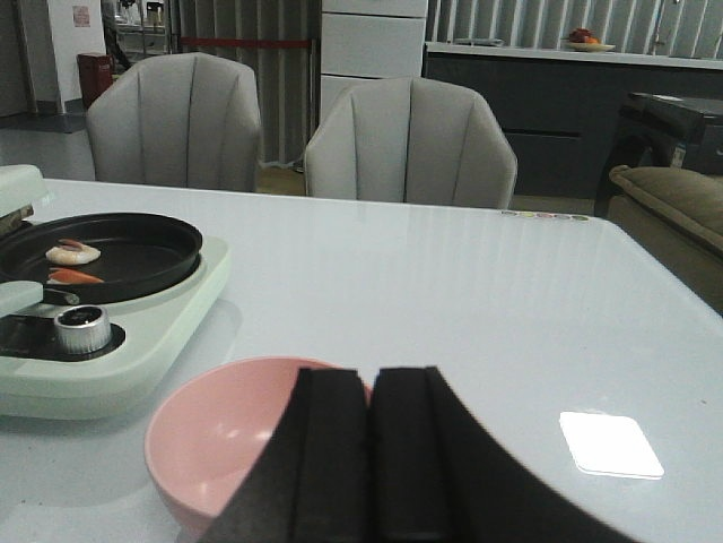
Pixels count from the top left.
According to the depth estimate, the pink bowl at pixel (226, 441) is 34.1 centimetres from the camera.
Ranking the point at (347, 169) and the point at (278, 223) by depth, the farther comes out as the point at (347, 169).
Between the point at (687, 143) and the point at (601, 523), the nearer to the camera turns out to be the point at (601, 523).
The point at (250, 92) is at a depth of 153.9 centimetres.
